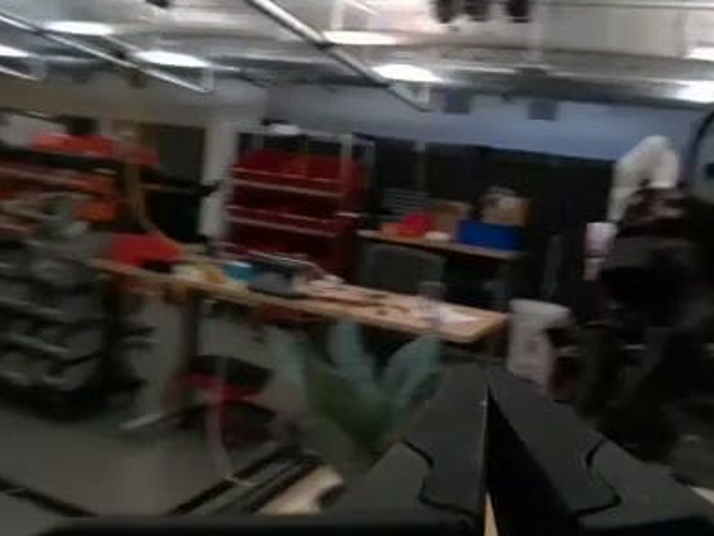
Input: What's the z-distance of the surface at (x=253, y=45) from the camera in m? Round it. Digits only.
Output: 5.3
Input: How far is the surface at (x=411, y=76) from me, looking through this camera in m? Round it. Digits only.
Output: 5.1
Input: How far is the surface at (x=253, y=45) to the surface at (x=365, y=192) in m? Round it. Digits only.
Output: 1.6
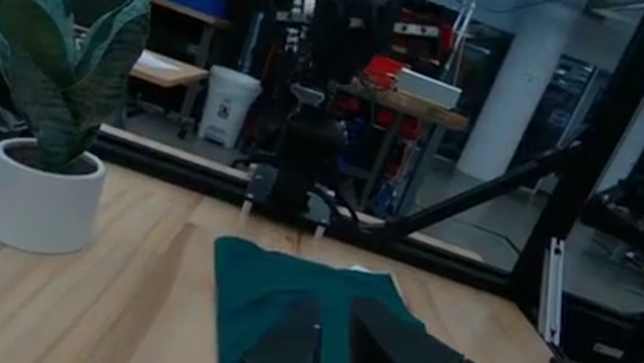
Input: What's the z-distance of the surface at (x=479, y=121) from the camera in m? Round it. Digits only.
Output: 5.4
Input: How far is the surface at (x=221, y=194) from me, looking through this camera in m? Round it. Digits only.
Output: 0.8
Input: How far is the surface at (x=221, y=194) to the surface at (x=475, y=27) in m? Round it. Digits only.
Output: 5.0
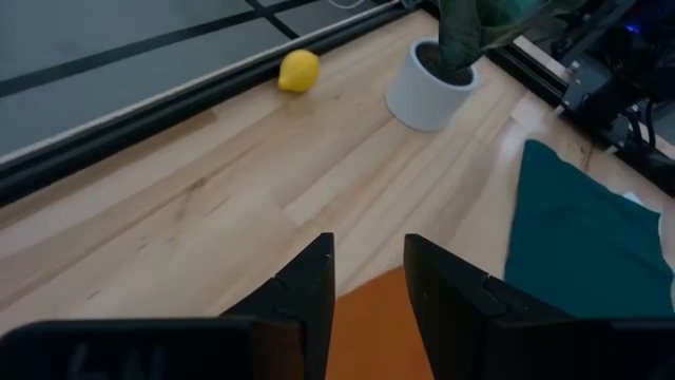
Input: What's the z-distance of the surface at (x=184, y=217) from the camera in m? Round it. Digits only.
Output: 0.3
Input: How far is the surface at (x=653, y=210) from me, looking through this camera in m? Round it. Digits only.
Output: 0.5
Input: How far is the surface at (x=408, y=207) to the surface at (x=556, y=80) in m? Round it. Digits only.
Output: 0.5
